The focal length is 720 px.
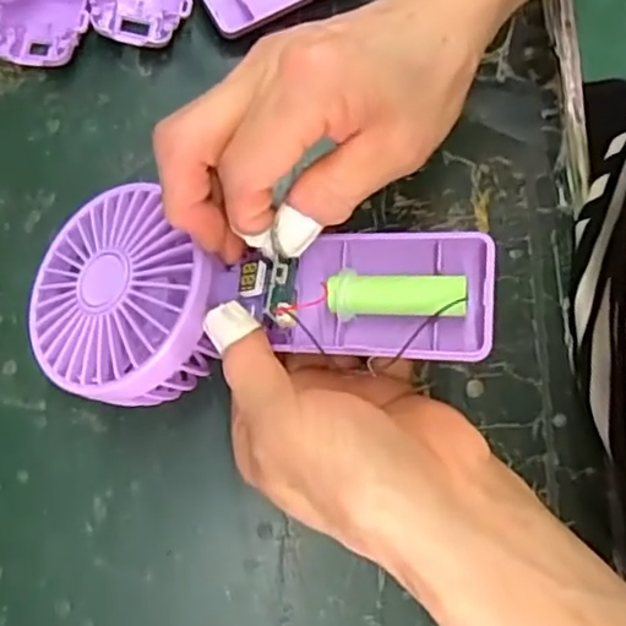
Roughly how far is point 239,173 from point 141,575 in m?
0.18

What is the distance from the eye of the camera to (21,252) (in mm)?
331

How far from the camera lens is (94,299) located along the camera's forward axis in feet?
0.89

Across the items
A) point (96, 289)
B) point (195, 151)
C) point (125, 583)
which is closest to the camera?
point (195, 151)

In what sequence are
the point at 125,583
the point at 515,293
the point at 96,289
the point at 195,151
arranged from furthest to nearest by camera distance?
1. the point at 515,293
2. the point at 125,583
3. the point at 96,289
4. the point at 195,151

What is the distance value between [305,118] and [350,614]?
0.20 meters

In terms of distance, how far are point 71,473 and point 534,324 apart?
21.9 cm

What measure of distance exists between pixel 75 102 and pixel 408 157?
0.20 m

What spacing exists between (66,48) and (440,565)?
0.936 ft

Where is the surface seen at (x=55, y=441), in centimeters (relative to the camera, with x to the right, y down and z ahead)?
(-11.5, 5.7, 31.4)

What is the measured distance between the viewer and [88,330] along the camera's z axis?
27.0 centimetres

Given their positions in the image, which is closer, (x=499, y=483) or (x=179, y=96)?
(x=499, y=483)

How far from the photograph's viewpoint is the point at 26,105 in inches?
13.77

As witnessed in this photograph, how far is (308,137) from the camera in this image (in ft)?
0.74

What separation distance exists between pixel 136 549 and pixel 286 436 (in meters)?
0.13

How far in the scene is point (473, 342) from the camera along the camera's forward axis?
241 millimetres

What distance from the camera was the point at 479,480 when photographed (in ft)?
0.74

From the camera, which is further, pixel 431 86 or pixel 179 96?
pixel 179 96

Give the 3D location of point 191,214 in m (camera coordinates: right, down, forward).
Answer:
(-0.041, -0.033, 0.240)

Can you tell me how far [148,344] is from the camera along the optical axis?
0.26 meters

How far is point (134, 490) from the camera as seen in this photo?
309 millimetres

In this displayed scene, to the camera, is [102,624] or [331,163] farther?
[102,624]

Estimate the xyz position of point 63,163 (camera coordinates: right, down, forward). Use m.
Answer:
(-0.123, -0.074, 0.343)
